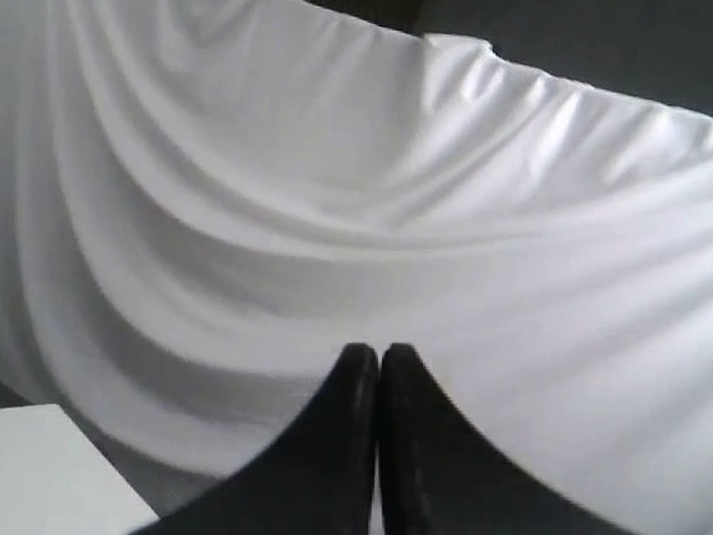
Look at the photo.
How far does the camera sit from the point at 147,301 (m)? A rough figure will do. 1.69 meters.
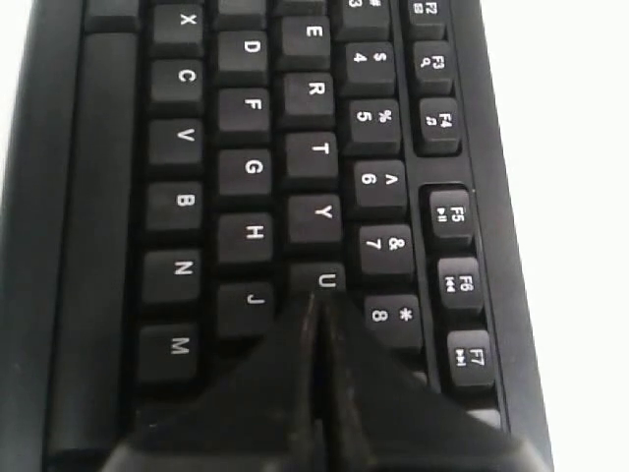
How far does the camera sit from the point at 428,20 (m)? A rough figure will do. 0.15 meters.
